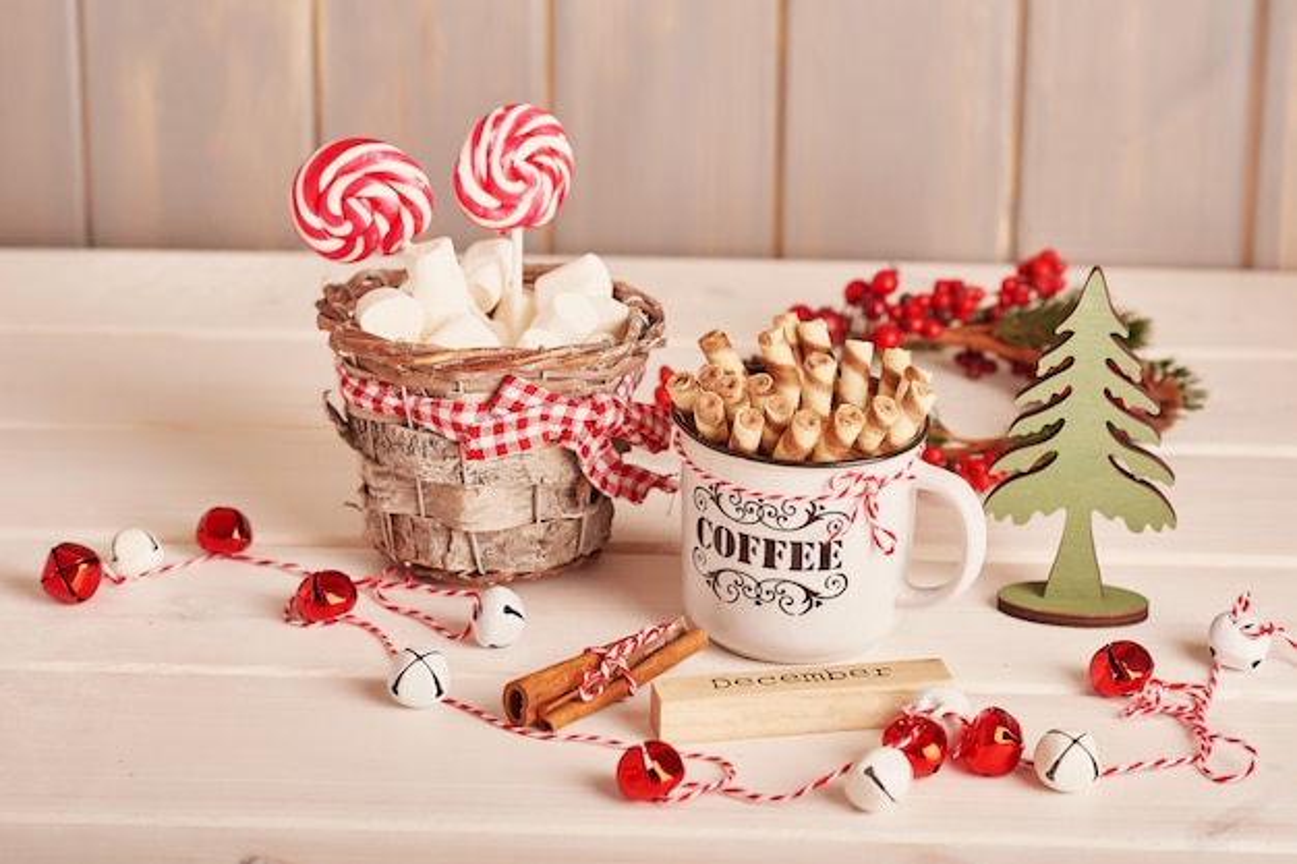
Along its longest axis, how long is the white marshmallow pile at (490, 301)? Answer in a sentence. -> Measured end to end, the white marshmallow pile at (490, 301) is approximately 11.5 centimetres.
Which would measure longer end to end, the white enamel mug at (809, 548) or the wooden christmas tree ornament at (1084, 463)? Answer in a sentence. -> In the comparison of the white enamel mug at (809, 548) and the wooden christmas tree ornament at (1084, 463), the larger is the wooden christmas tree ornament.
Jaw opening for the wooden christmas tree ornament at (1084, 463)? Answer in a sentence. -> In reality, the wooden christmas tree ornament at (1084, 463) is 7.3 centimetres wide.
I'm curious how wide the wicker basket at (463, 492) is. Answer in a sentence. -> The physical width of the wicker basket at (463, 492) comes out to 15.1 centimetres.
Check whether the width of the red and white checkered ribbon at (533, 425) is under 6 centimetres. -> yes
